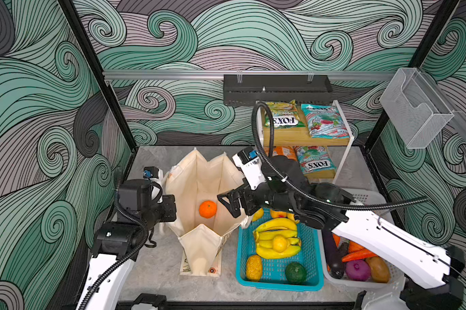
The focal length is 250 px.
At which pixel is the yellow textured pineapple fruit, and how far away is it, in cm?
(254, 266), 81.2 cm
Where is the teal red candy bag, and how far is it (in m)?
(326, 122), 0.790 m
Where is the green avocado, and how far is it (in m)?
(295, 273), 0.792 m
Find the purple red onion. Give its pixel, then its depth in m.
(359, 270), 0.790 m
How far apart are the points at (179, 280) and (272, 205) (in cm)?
51.1
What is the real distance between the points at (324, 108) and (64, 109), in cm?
85.7
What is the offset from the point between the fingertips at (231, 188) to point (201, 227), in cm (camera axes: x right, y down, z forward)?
-7.9, 10.5, 1.0
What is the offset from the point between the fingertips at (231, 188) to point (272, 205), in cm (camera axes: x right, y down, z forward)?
9.3, 2.7, -12.4
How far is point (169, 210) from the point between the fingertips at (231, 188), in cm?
16.8
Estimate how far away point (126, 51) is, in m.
0.917
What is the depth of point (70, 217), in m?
0.827
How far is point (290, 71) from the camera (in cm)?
96.8
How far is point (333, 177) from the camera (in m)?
0.908
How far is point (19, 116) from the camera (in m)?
0.633
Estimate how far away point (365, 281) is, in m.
0.792
